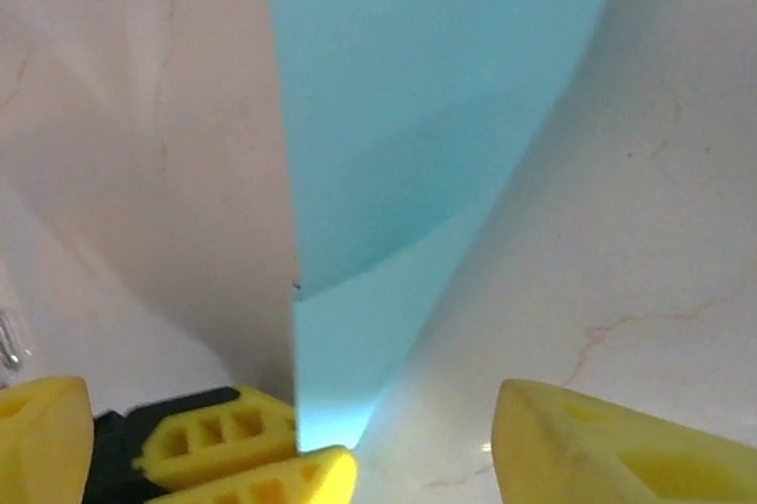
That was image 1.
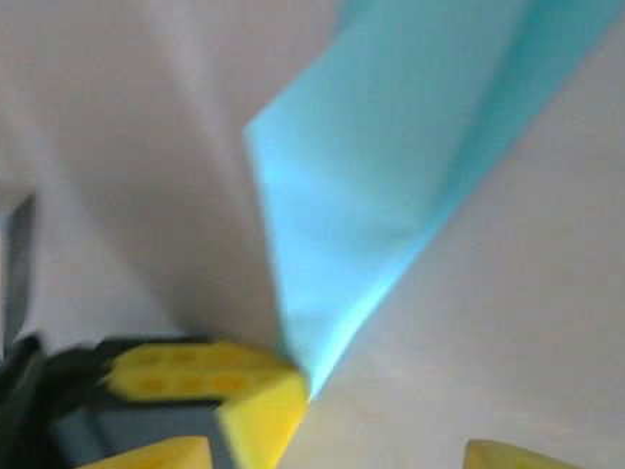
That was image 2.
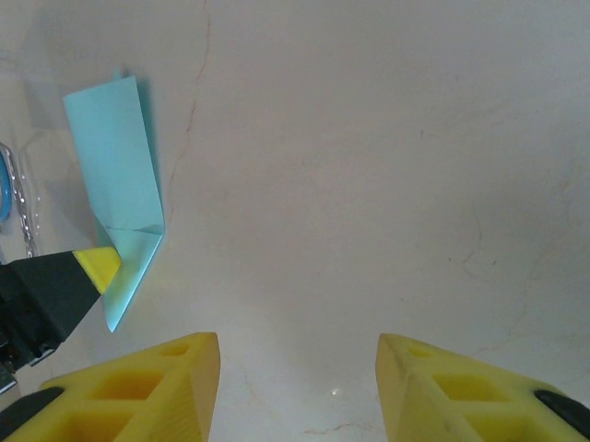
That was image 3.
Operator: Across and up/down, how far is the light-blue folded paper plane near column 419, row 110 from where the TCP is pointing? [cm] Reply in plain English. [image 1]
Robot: 3.2 centimetres right and 1.3 centimetres up should do it.
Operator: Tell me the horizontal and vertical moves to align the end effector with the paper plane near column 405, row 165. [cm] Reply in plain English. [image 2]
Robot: 1.9 centimetres right and 2.6 centimetres up should do it.
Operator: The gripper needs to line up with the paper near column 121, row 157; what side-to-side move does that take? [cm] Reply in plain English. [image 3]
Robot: Best guess: 12.6 centimetres left.
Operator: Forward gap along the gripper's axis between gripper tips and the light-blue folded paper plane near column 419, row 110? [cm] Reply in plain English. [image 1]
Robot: 8.6 centimetres ahead.
